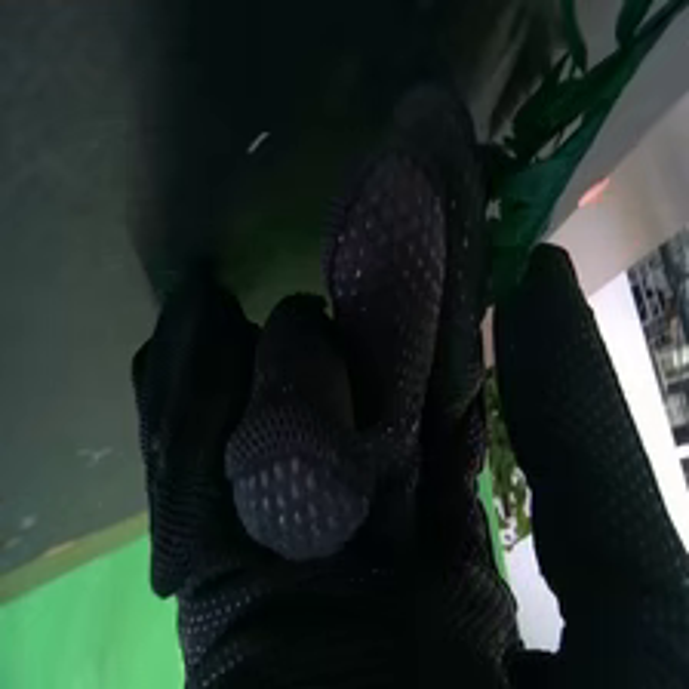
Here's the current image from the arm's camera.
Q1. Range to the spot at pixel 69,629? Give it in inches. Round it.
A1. Approximately 40 in.

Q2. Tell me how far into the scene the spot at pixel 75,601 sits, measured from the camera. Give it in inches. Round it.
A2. It's roughly 41 in from the lens.

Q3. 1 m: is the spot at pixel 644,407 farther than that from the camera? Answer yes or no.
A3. Yes

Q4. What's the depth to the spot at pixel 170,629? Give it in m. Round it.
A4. It's about 1.08 m away.

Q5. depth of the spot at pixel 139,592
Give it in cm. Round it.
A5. That's 107 cm.

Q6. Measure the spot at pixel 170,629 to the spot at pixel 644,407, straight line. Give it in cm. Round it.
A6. That's roughly 265 cm.

